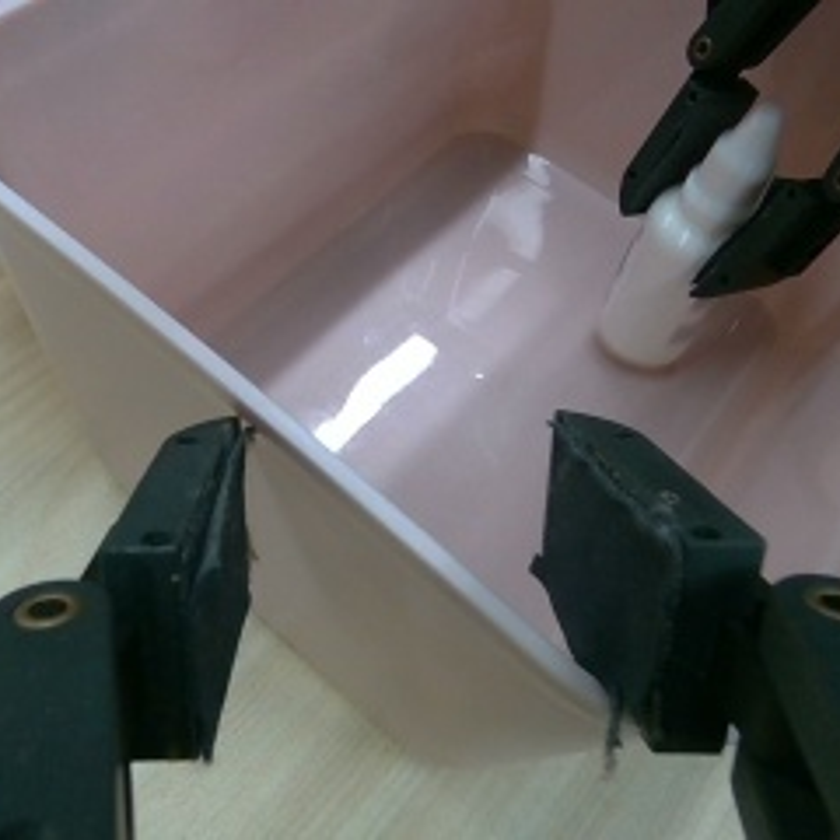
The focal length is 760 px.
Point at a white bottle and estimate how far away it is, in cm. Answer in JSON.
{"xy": [652, 316], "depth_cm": 23.0}
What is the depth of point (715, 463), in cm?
24.4
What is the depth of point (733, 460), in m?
0.242
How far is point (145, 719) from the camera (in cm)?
7.1
